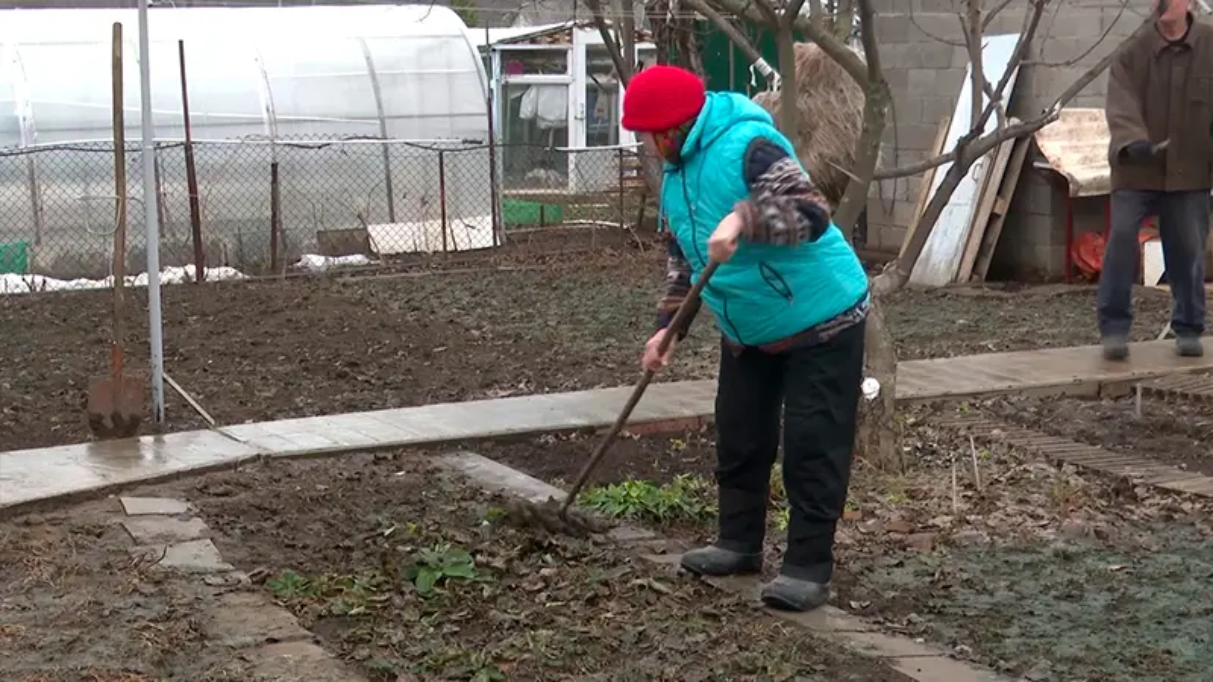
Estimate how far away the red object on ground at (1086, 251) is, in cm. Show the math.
Opposite edges: (1088, 230), (1088, 278)
Physical span ≈ 37.7 cm
Apparent span = 278 - 230 = 48 px
Focal length ≈ 1560 px
Depth = focal length · physical span / apparent span = 1560 · 37.7 / 48 = 1225.3 cm
